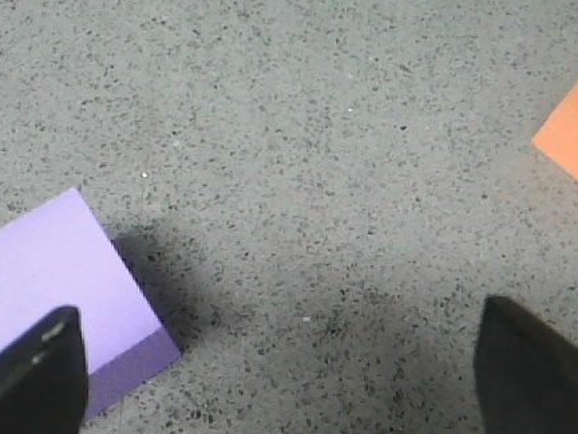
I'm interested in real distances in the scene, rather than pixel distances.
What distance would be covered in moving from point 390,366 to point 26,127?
0.194 metres

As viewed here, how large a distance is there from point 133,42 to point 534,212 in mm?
207

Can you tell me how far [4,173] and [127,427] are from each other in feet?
0.408

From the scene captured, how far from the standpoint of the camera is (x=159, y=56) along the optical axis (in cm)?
31.9

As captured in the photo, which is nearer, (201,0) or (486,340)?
(486,340)

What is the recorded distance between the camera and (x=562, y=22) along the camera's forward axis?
1.107ft

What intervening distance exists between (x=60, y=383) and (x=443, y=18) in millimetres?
288

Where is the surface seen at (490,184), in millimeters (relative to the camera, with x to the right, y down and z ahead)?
(93, -15, 305)

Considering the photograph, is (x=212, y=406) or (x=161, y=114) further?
(x=161, y=114)

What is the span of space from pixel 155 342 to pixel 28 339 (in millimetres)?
129

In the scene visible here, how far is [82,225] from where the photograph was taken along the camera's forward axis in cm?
22.6

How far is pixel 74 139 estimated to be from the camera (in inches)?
11.88

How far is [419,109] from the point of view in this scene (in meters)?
0.316

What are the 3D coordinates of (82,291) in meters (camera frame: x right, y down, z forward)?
(-0.068, 0.024, 0.218)

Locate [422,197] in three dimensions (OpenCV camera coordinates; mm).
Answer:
(61, -9, 301)

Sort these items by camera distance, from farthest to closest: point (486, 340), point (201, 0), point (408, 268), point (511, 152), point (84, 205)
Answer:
point (201, 0), point (511, 152), point (408, 268), point (84, 205), point (486, 340)

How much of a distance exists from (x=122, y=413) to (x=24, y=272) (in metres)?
0.076

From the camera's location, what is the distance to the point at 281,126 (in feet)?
1.015

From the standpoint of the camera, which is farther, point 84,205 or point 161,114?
point 161,114

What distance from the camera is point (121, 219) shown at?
0.952 ft

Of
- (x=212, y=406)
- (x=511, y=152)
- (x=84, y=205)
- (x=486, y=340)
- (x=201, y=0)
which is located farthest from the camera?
(x=201, y=0)

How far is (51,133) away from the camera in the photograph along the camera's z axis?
30.2 cm

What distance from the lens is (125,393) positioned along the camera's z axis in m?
0.260
